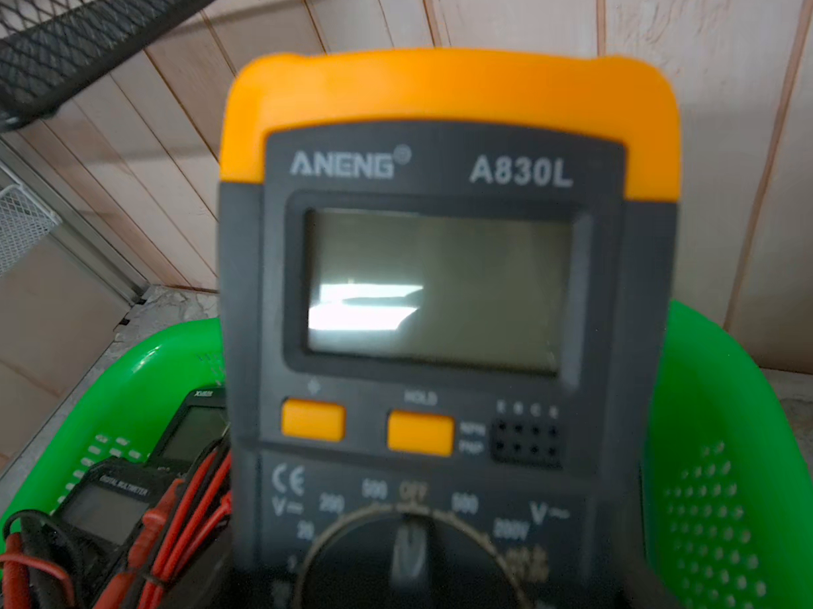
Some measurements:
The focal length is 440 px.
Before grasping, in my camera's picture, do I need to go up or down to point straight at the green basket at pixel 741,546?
down
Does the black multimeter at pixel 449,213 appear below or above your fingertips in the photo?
above
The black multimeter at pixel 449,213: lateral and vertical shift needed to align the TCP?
right by 0.4cm / up by 6.8cm
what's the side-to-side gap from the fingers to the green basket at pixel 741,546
right by 11.2cm
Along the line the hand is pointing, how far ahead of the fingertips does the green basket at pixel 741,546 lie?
4.0cm
